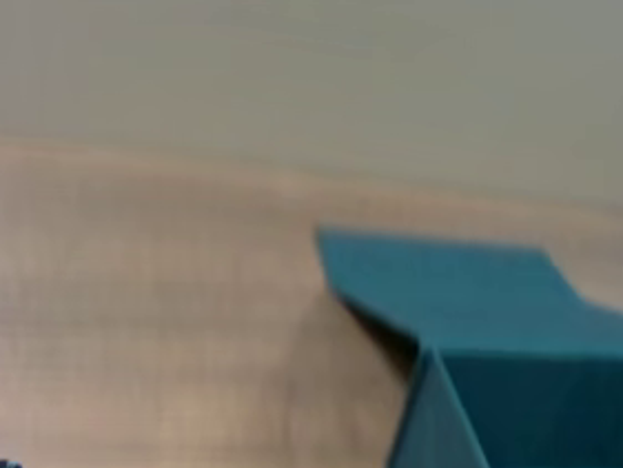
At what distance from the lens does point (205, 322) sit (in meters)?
0.43

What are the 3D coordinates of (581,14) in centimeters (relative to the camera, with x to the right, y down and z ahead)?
(22.9, -18.6, 59.3)

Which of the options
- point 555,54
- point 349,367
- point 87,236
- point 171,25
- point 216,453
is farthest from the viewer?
point 555,54

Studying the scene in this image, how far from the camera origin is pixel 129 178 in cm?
57.3

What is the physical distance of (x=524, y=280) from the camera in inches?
21.34

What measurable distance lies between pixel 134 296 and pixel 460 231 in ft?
0.92

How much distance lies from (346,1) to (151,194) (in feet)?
0.70

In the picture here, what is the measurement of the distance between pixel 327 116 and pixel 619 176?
11.76 inches

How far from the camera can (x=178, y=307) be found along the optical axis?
439 mm

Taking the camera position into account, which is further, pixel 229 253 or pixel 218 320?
pixel 229 253

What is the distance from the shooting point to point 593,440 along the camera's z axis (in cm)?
35.5

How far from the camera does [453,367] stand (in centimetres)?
31.5

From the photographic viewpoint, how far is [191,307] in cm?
44.1

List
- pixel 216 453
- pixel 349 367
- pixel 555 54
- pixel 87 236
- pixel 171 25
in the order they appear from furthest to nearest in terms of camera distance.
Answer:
pixel 555 54
pixel 171 25
pixel 87 236
pixel 349 367
pixel 216 453

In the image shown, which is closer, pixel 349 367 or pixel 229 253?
pixel 349 367

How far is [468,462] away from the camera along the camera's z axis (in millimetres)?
264

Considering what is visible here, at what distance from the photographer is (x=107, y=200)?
53.5 centimetres

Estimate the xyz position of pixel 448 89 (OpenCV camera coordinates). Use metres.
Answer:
(0.120, -0.125, 0.617)

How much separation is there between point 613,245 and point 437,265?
0.20m

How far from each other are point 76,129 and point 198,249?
178mm

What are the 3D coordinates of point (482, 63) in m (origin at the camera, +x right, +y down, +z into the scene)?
(0.146, -0.146, 0.607)

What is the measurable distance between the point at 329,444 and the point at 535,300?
0.23 m
